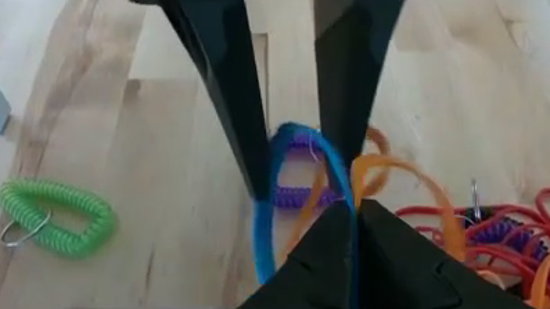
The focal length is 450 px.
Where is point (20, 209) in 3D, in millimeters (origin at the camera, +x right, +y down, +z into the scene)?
(-119, 26, 223)

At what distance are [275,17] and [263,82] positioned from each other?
0.219ft

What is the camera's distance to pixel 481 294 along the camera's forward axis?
0.06 meters

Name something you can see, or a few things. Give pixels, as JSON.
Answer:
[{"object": "green coil ring", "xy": [54, 218]}, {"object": "blue rubber band", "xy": [281, 184]}]

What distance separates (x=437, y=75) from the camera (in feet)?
0.94

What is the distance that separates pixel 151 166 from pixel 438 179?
15.5 centimetres

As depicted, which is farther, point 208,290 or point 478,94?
point 478,94

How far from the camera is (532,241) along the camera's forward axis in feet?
0.61

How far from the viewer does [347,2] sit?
0.397 feet

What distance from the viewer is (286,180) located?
240 mm

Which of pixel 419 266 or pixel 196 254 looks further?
pixel 196 254

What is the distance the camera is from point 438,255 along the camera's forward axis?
0.243 ft

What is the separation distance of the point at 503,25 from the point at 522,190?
0.15 metres

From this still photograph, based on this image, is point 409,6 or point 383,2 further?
point 409,6

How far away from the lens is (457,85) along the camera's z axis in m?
0.28

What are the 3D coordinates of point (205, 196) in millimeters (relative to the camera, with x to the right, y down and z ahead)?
(-35, 21, 235)

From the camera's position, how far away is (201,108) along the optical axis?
27.1cm

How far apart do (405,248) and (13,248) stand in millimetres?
206
